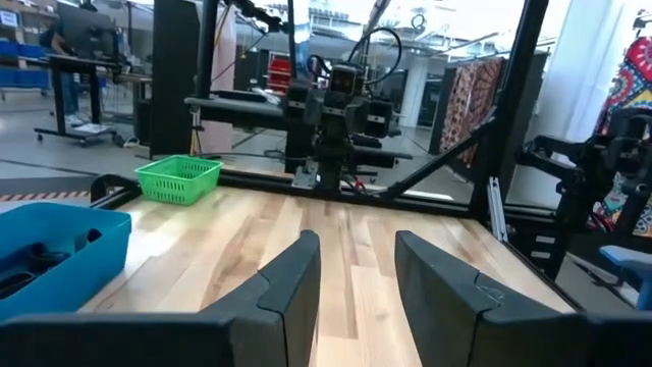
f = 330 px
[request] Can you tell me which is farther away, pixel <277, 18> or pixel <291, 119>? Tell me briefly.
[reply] Pixel <277, 18> is further.
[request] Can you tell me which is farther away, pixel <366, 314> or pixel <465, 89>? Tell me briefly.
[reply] Pixel <465, 89> is further.
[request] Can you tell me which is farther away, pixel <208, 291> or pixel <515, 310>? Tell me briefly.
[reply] Pixel <208, 291> is further.
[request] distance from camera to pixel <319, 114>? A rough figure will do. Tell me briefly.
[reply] 541 mm or so.
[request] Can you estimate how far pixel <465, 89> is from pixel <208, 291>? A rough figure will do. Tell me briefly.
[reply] Estimated: 4864 mm.
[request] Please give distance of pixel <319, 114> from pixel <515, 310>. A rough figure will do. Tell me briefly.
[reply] Around 506 mm.
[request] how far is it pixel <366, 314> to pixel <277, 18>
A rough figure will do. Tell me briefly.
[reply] Approximately 1210 mm.
